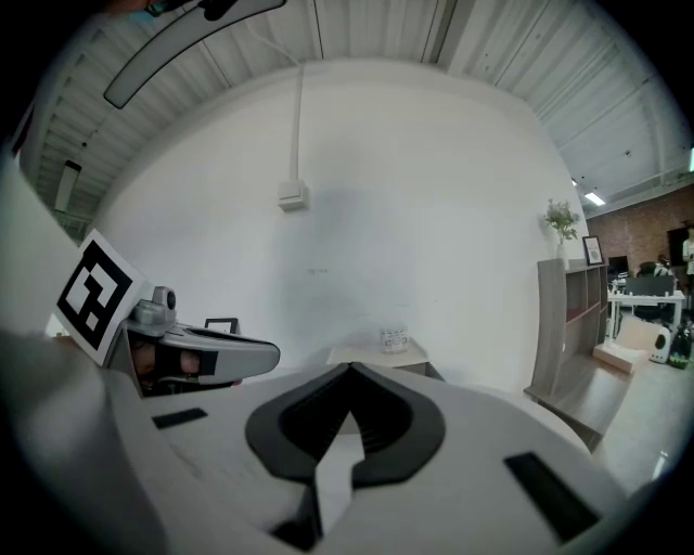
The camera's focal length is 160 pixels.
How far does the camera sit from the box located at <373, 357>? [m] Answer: 0.388 m.
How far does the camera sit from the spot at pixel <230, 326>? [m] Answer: 0.490 m.
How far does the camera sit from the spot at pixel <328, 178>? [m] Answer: 0.516 m.
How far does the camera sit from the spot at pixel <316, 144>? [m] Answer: 0.524 m.
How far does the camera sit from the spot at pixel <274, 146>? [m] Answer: 0.530 m.
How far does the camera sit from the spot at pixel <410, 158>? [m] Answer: 0.512 m.
